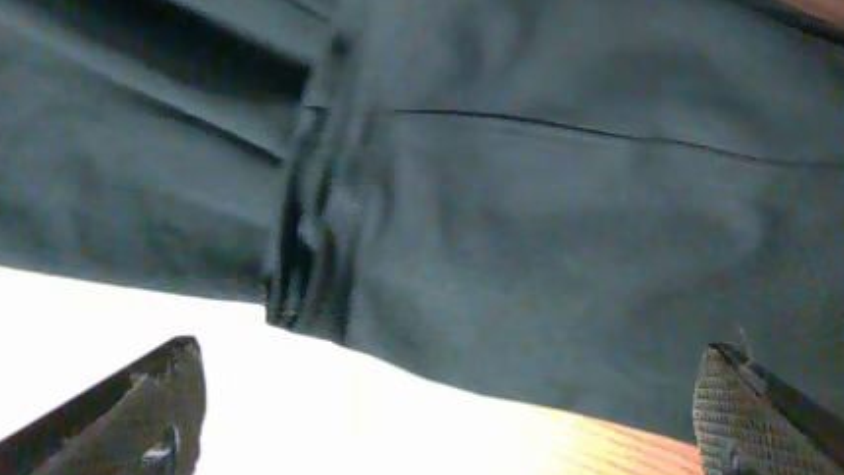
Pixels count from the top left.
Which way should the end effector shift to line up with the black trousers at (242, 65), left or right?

Left

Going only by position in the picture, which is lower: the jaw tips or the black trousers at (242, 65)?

The jaw tips

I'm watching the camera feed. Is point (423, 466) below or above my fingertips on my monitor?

Below

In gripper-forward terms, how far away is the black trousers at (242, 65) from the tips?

Around 115 mm

